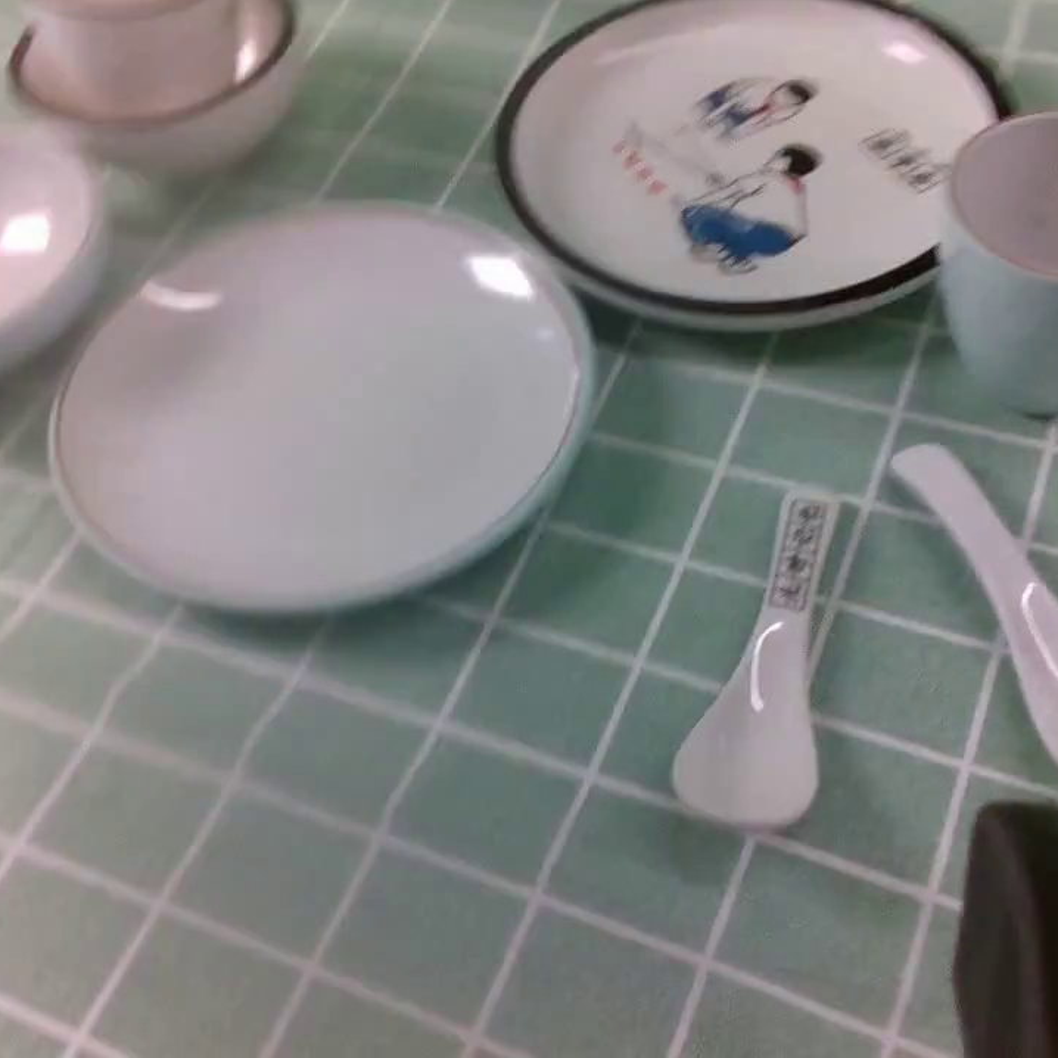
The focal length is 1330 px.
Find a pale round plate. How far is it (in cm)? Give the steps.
Position in the image: (321, 411)
Opposite edges: (73, 520), (571, 299)
Apparent size = sqrt((571 - 73)**2 + (520 - 299)**2) = 545 px
Real size ~ 17.9 cm
Depth = focal length * real size / apparent size = 1330 * 17.9 / 545 = 43.7 cm
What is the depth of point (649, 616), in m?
0.409
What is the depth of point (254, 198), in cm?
53.8
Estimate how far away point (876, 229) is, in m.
0.483
